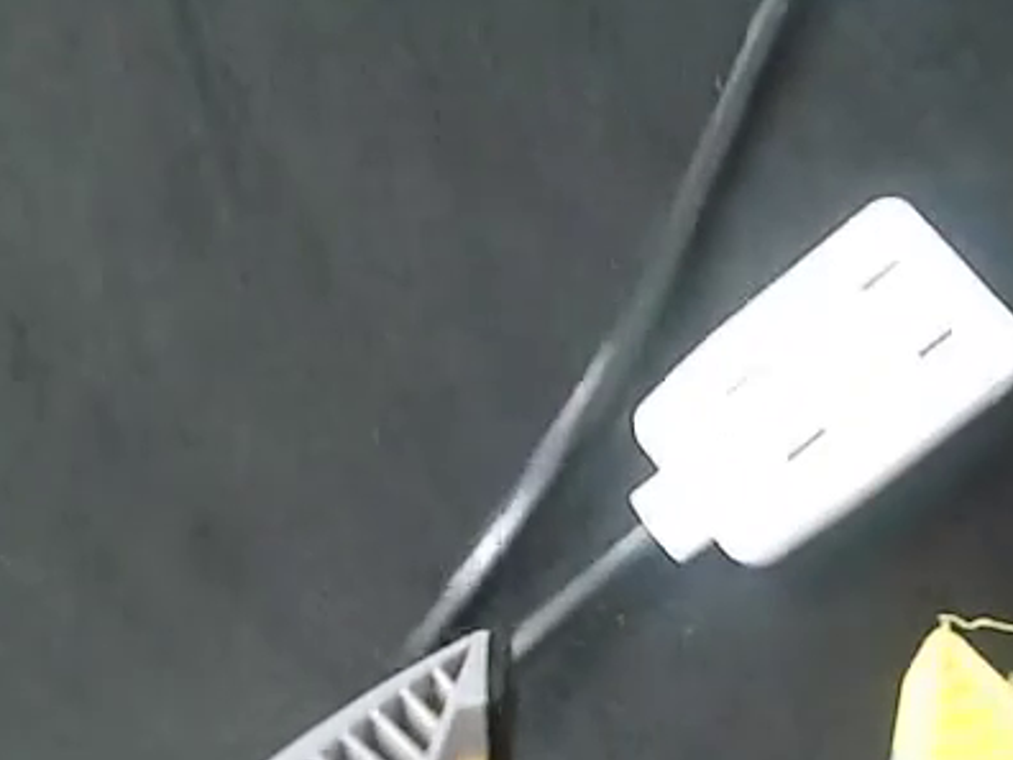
Locate a socket with one point. Not visible? Then just say unknown.
Answer: (x=830, y=385)
